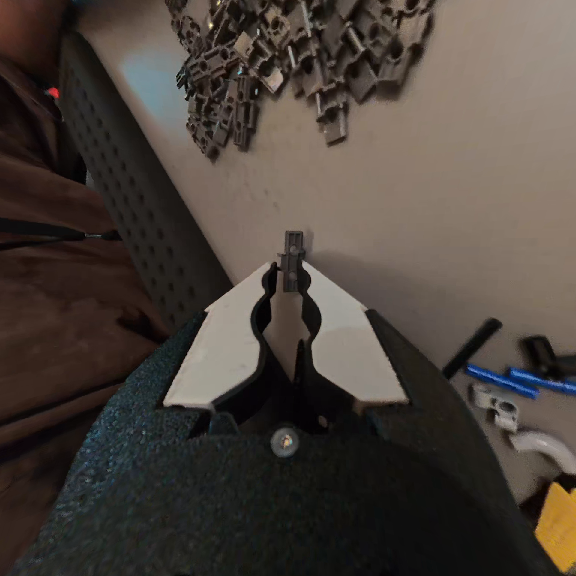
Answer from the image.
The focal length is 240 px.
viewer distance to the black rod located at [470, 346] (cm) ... 10.9
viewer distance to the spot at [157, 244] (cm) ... 22.4
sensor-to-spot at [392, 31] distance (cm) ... 10.1
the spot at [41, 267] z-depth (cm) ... 25.7
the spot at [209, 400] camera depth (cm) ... 6.4
